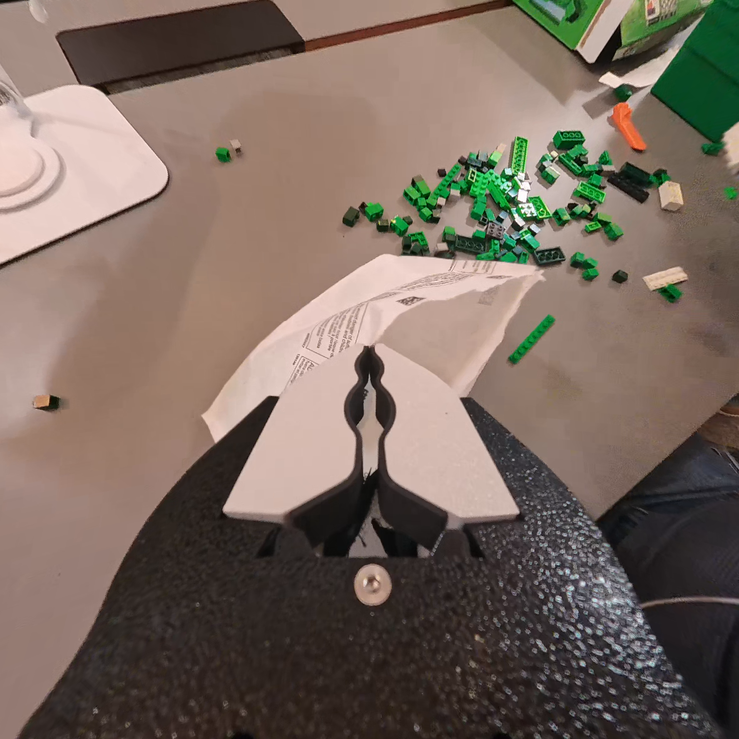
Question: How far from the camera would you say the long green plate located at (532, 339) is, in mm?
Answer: Approximately 280 mm.

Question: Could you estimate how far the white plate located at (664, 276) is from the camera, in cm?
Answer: Approximately 32.4 cm.

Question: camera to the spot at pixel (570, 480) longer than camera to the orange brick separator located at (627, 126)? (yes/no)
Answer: No.

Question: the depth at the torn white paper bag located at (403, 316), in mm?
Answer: Approximately 150 mm.

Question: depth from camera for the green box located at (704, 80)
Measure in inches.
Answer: Approximately 15.3 in.

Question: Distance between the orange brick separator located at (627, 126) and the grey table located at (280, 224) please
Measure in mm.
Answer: Approximately 462 mm.

